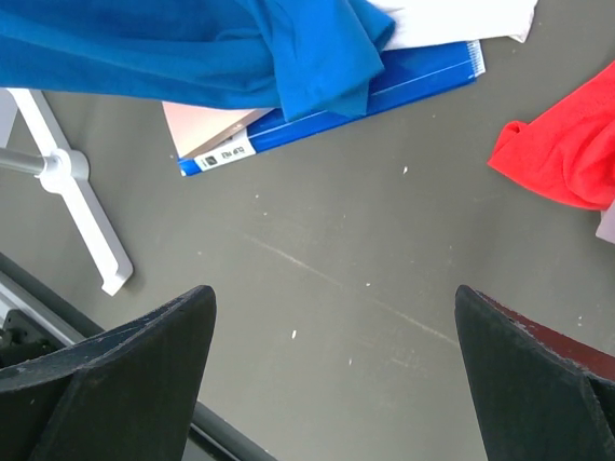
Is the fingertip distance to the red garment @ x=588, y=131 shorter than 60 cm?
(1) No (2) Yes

2

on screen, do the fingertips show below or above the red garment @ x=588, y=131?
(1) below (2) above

1

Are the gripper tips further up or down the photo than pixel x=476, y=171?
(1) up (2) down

2

